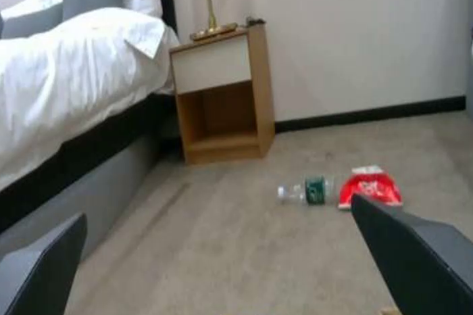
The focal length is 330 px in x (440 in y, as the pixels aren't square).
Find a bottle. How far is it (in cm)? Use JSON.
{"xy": [316, 191], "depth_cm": 102.4}
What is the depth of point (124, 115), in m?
1.375
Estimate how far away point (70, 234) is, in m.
0.118
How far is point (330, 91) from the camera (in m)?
1.626
